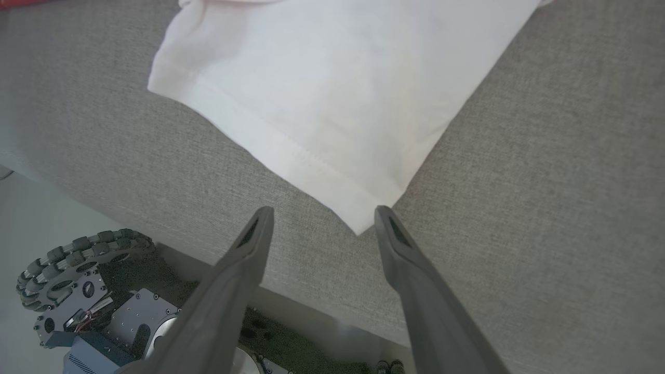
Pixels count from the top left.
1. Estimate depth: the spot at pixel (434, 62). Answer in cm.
10.0 cm
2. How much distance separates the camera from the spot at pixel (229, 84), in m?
0.121 m
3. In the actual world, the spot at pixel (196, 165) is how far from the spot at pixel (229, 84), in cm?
4.8 cm
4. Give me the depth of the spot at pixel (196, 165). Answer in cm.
13.9 cm
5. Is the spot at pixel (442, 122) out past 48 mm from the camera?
Yes
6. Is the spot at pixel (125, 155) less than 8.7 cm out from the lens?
No
